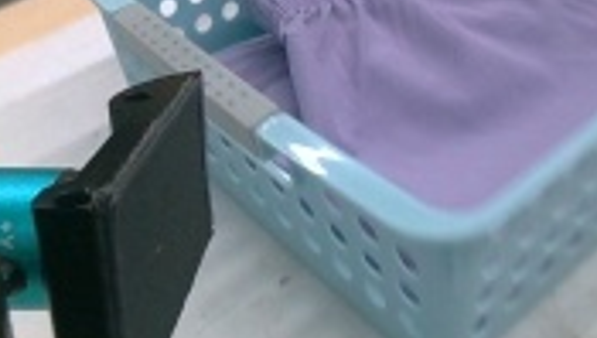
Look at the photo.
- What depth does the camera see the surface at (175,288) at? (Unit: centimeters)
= 9.4
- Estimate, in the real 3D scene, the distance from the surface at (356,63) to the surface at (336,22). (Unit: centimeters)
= 2.9
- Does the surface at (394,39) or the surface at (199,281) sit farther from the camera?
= surface at (394,39)
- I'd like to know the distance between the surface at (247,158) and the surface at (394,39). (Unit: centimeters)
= 10.0
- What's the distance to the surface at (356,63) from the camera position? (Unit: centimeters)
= 29.9
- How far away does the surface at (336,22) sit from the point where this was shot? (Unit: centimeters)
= 31.8
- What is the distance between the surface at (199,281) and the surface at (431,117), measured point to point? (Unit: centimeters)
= 10.4
